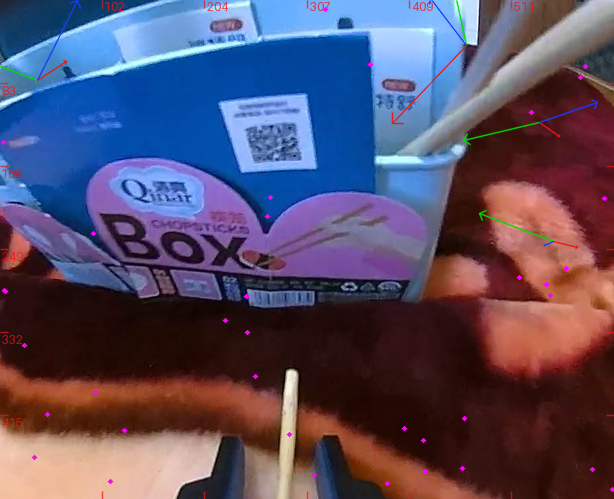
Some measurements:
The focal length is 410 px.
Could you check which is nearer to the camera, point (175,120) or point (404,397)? point (175,120)
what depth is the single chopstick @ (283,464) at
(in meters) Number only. 0.113
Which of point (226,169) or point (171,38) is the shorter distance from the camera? point (226,169)
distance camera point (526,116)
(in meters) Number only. 0.249
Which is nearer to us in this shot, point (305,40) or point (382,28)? point (305,40)
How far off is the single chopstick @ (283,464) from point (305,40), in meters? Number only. 0.116
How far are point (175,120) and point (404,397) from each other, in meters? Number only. 0.109
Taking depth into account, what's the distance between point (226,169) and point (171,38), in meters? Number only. 0.077
